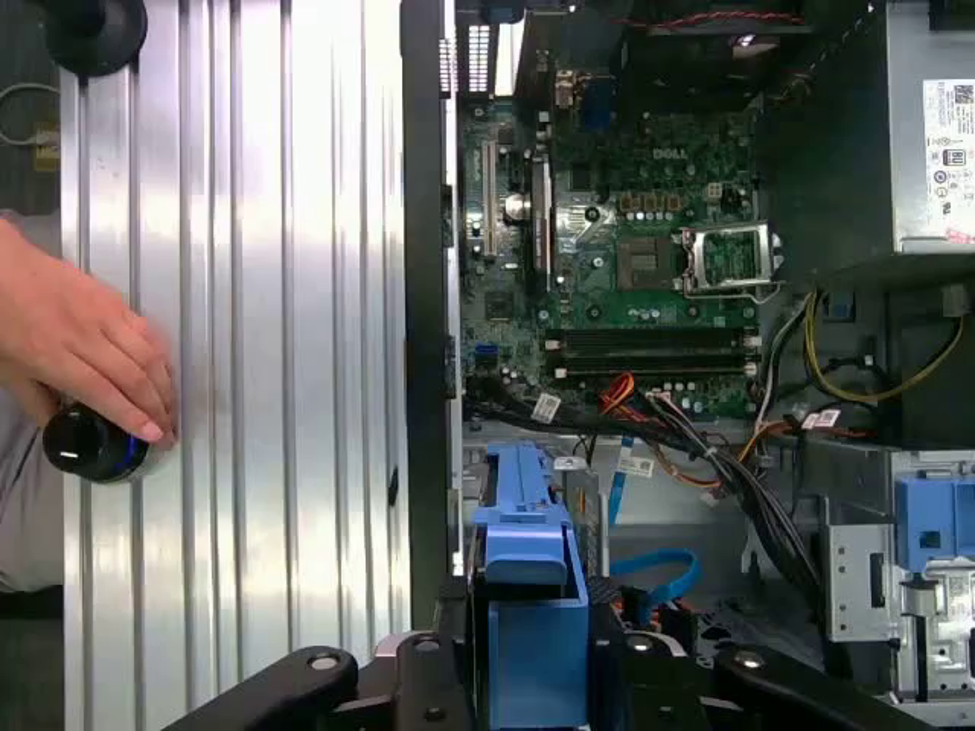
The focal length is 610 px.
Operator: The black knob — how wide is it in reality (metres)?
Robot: 0.04
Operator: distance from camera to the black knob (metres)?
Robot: 0.41
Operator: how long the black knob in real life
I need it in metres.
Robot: 0.06
